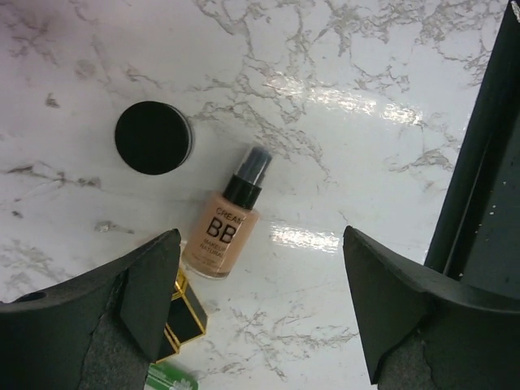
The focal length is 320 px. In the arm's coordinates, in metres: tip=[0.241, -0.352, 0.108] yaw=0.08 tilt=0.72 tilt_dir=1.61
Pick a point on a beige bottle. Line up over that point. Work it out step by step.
Beige bottle: at (223, 231)
Spot straight below the gripper: (258, 201)
Gap right in the image ~ -0.024 m
Gap up in the image ~ -0.014 m
Image right, in the arm's axes = (cos(yaw), sin(yaw)) = (cos(0.08), sin(0.08)) = (0.997, 0.080)
Image up, in the arm's axes = (-sin(yaw), cos(yaw)) = (-0.080, 0.997)
Move = gap right * image right + gap up * image up = -0.024 * (0.997, 0.080) + (-0.014) * (-0.080, 0.997) = (-0.023, -0.016) m
Goal = tip + move = (0.241, -0.352) + (-0.023, -0.016) = (0.218, -0.368) m
Length of the move = sqrt((-0.023)**2 + (-0.016)**2) = 0.028 m
Lined up before the move (within 0.02 m)? 0.028 >= 0.02, so no
